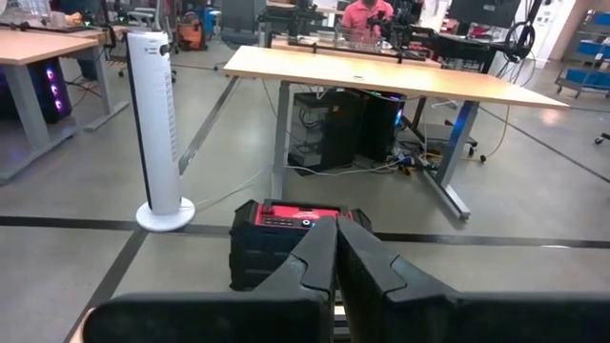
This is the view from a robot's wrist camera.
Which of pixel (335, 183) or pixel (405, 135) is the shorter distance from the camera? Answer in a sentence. Pretty sure it's pixel (335, 183).
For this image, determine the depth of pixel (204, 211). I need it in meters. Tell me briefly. Depth: 1.74 meters.
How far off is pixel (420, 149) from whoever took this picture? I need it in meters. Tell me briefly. 2.70 meters, roughly.
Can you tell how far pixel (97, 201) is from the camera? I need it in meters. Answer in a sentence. I'd estimate 1.69 meters.
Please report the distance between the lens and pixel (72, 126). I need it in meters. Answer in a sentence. The depth is 2.41 meters.
